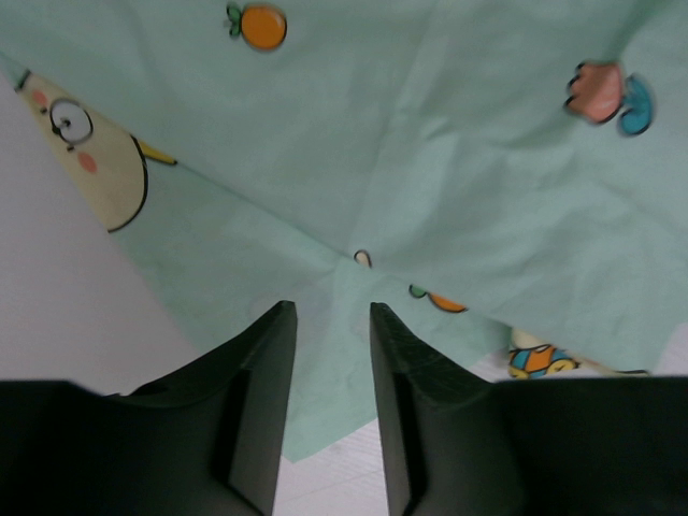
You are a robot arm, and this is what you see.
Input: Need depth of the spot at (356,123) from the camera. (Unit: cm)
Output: roughly 18.8 cm
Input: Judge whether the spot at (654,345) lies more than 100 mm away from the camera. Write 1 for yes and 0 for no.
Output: 1
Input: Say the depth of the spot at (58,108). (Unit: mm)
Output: roughly 178 mm
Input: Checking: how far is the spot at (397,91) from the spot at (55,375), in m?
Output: roughly 0.210 m
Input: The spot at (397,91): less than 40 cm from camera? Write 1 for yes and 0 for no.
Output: 1
